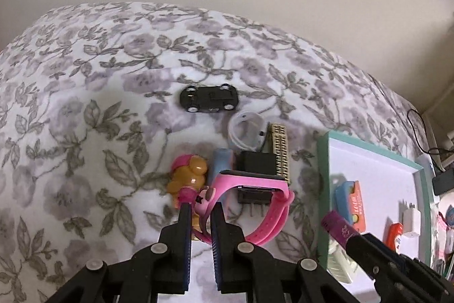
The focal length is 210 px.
Work out which of the toy car at (196, 99) and the pink watch at (276, 216) is closer to the camera.
the pink watch
I need the actual distance from the toy car at (196, 99) to the pink watch at (276, 216), not the on-screen one.
about 171 mm
The toy car at (196, 99): how long?
about 72 mm
